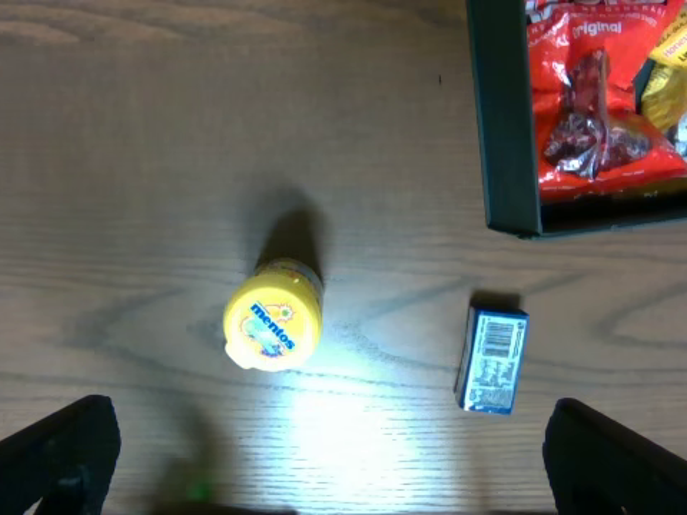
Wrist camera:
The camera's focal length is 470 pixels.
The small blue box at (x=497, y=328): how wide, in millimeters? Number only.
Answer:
42
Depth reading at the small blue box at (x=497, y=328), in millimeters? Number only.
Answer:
331
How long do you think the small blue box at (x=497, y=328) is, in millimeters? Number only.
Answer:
75
